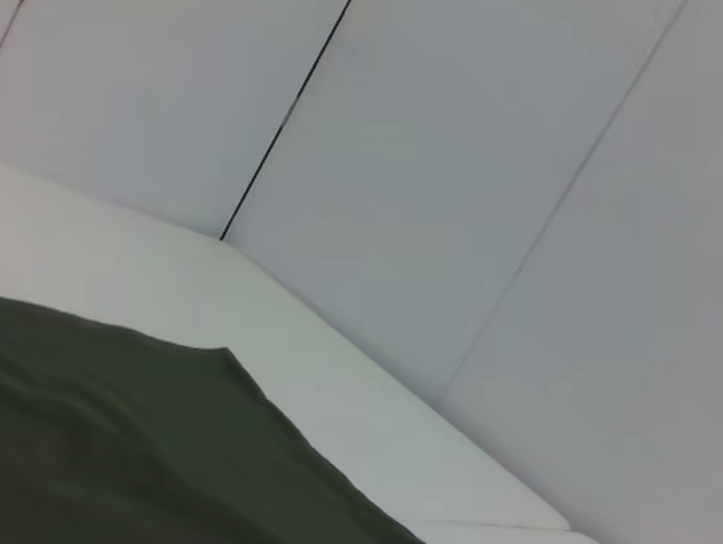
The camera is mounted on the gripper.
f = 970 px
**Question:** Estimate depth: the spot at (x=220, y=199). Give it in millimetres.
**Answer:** Looks like 1223 millimetres.

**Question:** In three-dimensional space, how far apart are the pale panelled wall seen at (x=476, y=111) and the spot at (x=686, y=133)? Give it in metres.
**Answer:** Just about 0.229 metres.

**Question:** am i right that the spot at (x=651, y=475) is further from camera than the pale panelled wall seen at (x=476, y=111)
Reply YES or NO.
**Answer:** NO

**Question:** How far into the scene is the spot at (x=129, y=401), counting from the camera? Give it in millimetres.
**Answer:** Depth: 596 millimetres.

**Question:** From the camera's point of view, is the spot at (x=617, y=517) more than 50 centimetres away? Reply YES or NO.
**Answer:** YES

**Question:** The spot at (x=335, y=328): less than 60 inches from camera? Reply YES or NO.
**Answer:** YES

